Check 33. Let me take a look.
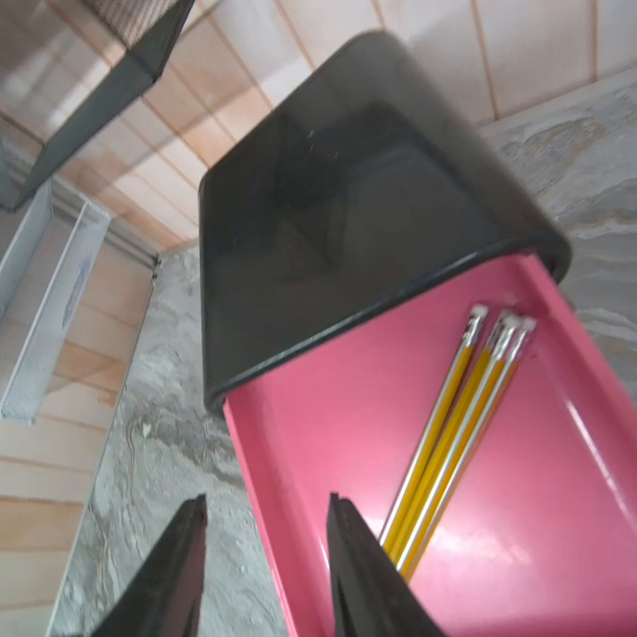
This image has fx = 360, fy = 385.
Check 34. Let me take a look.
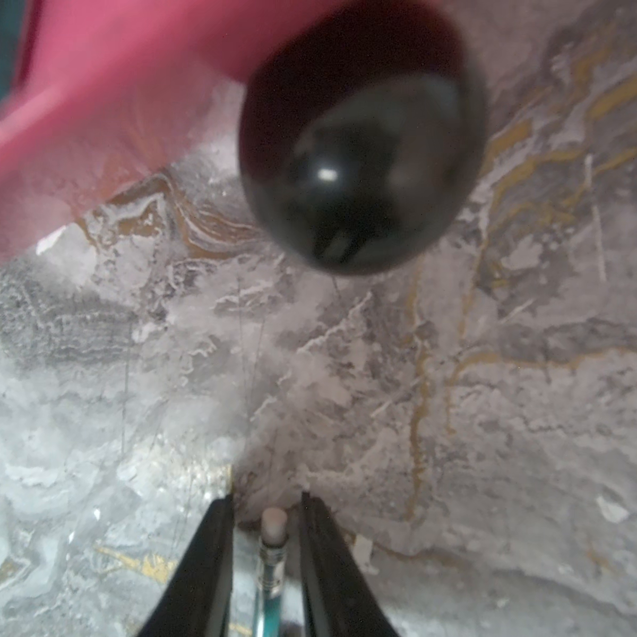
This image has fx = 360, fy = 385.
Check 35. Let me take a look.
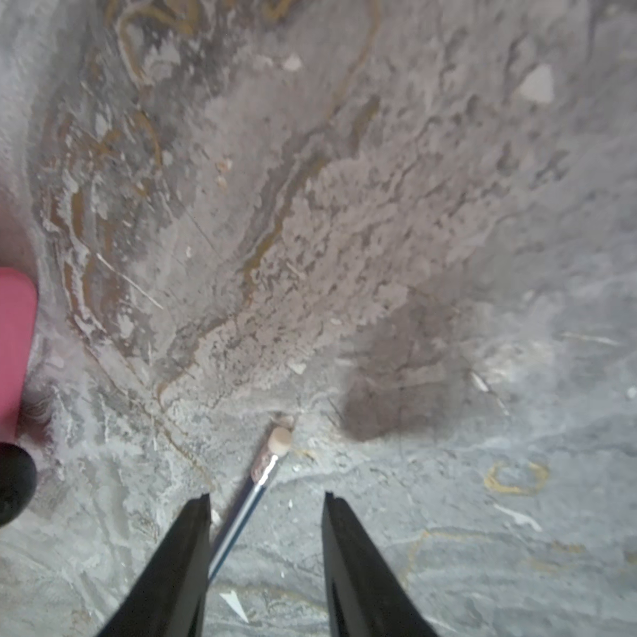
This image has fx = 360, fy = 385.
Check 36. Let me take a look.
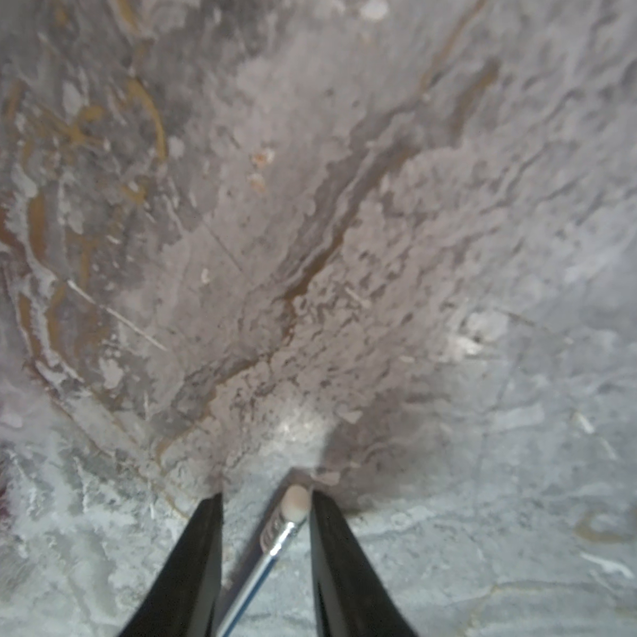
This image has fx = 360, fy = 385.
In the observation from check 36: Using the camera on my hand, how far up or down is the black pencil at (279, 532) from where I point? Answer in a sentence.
Moving 0.7 cm down aligns it.

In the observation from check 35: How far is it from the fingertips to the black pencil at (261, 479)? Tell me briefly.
About 3.2 cm.

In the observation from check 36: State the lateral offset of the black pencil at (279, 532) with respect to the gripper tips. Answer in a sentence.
It's 0.2 cm right.

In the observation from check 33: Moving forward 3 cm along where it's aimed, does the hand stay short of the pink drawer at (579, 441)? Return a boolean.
true

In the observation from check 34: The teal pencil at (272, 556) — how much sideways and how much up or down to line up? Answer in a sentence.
Move 0.0 cm right and 1.3 cm down.

